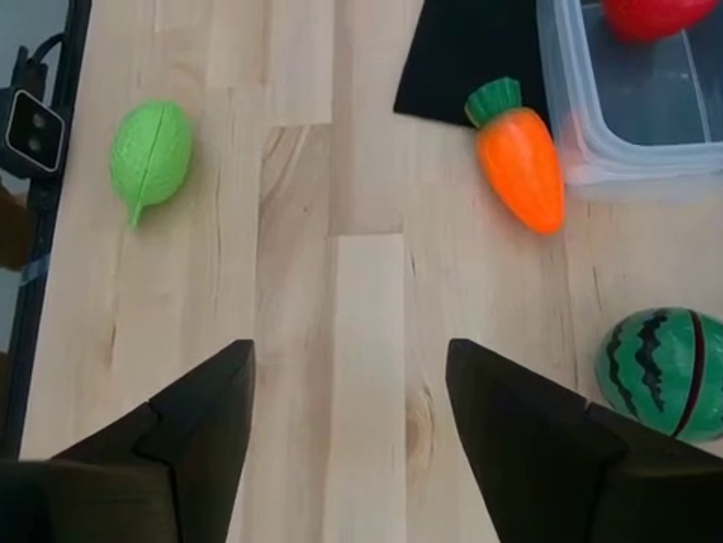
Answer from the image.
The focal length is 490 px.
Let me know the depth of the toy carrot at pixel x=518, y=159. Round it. Around 26cm.
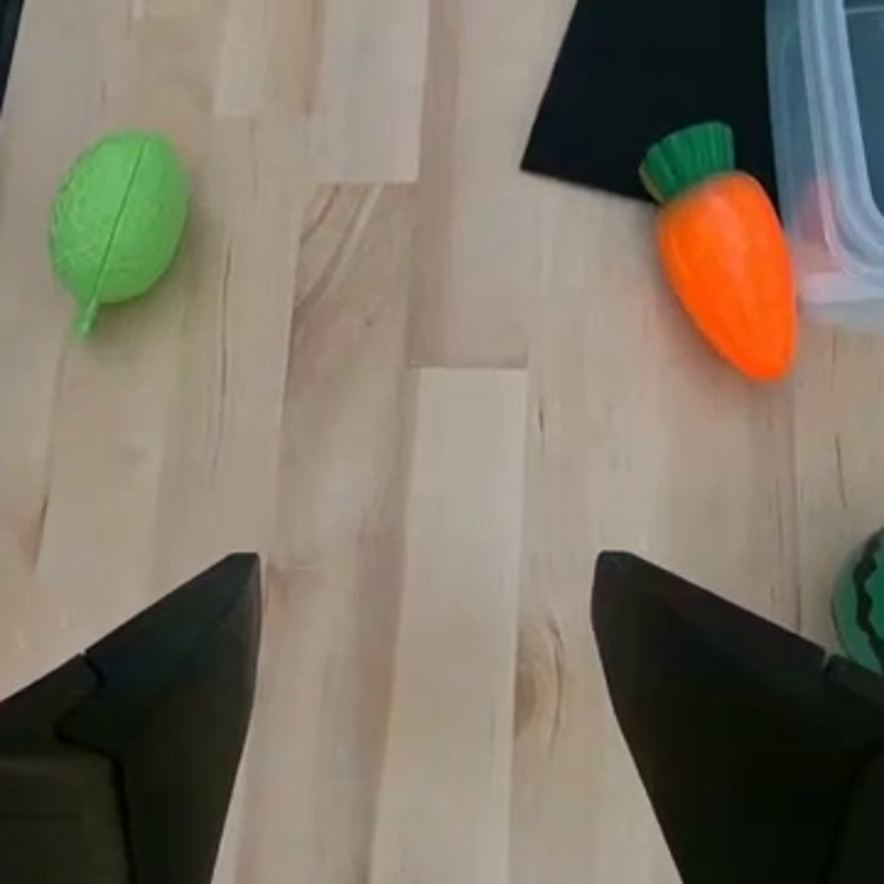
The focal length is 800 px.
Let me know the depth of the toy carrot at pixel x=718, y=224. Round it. Around 26cm.
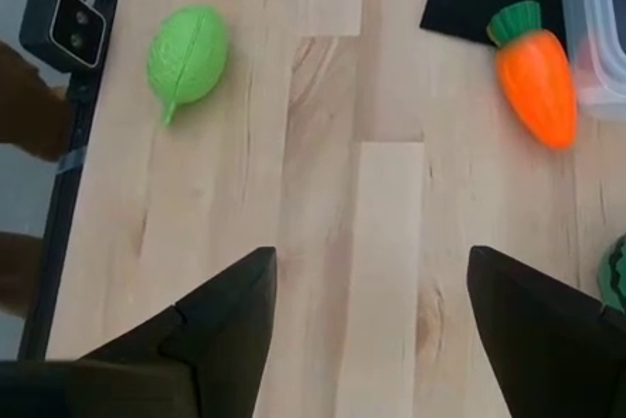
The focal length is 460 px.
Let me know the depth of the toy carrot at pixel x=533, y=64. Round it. Around 26cm.
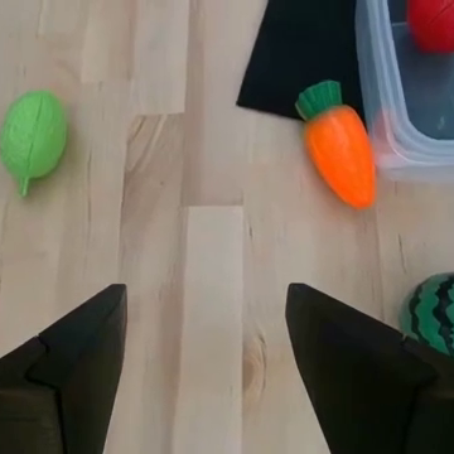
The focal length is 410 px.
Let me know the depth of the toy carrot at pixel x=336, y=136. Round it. Around 26cm.
